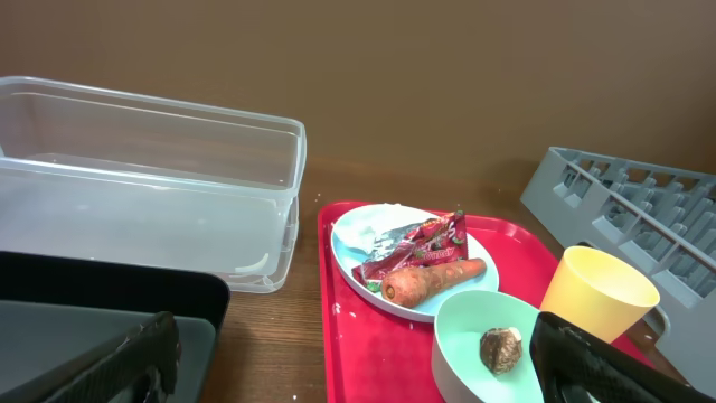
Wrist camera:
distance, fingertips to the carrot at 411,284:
23 cm
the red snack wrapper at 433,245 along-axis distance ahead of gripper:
25 cm
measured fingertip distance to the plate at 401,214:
37 cm
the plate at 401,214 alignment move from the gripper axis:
right by 5 cm / down by 14 cm
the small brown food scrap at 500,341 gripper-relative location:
right by 11 cm / down by 16 cm / forward by 14 cm
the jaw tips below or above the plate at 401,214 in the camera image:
below
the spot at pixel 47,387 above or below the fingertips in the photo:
below
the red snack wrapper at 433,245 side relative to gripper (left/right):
right
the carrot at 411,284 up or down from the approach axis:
down
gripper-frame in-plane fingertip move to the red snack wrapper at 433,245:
right by 8 cm / down by 13 cm
